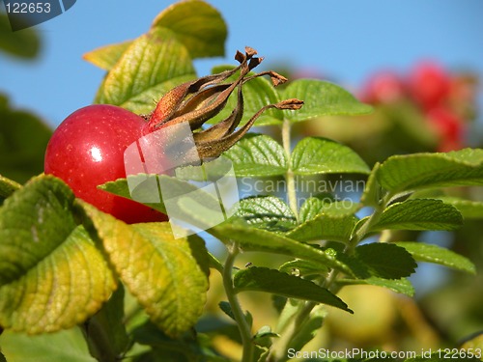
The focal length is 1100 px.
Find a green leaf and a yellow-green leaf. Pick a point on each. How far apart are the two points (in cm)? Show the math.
Green leaf: at (273, 244), depth ≈ 18.3 cm
Yellow-green leaf: at (156, 268), depth ≈ 18.1 cm
Offset across the image ≈ 2.0 cm
Depth offset = 18.3 - 18.1 = 0.2 cm
Total distance = √(offset across the image² + depth offset²) = √(2.0² + 0.2²) = 2.0 cm
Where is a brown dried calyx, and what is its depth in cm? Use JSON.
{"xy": [212, 103], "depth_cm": 20.9}
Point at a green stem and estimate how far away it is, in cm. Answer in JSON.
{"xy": [289, 169], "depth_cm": 24.9}
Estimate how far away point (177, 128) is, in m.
0.207
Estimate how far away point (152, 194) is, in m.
0.190
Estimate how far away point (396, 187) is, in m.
0.197
